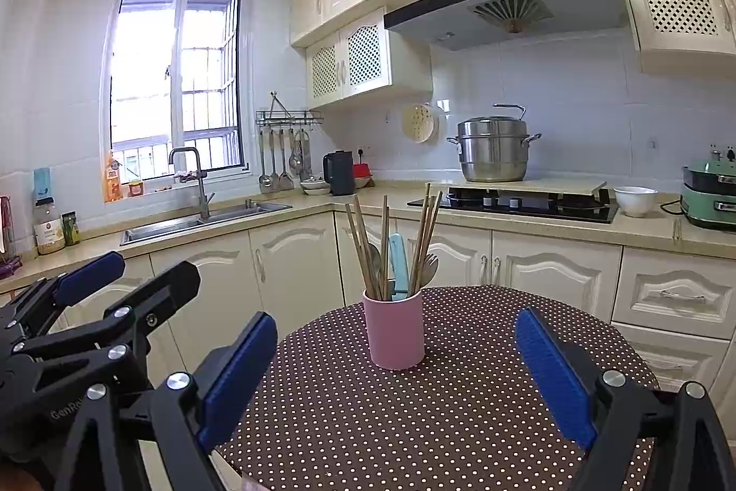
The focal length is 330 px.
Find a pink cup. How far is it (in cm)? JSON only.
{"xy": [393, 323], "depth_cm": 41.4}
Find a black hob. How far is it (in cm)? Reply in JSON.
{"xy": [519, 203], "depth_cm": 100.0}
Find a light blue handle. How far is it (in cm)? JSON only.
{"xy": [395, 242], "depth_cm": 49.2}
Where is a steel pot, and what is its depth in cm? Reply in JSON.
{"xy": [493, 146], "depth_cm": 113.9}
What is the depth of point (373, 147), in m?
2.08
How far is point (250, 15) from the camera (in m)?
1.60
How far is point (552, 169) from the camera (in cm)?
132.4
